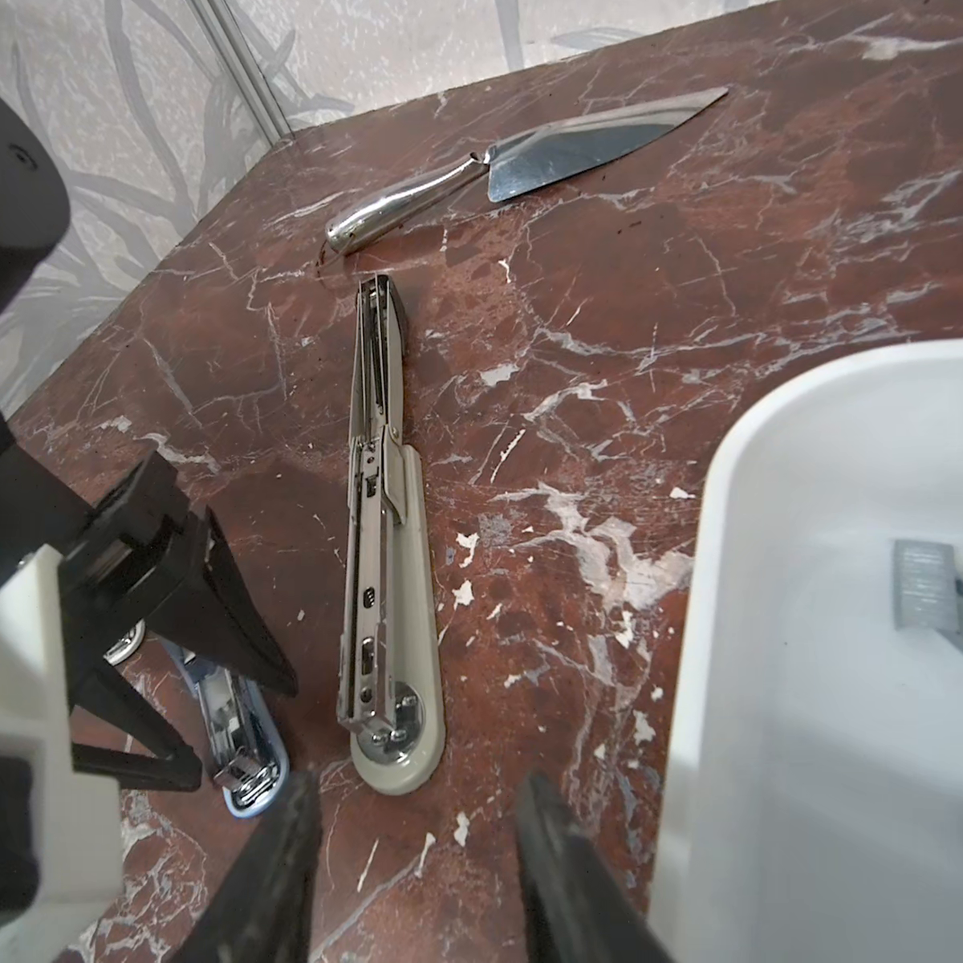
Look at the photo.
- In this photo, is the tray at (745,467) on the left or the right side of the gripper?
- right
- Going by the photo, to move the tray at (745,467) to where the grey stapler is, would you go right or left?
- left
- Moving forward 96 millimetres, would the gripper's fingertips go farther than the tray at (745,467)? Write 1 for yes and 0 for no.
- 1
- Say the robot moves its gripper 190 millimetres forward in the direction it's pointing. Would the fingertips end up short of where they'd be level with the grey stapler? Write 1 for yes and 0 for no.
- 0
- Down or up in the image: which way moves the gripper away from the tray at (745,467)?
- down
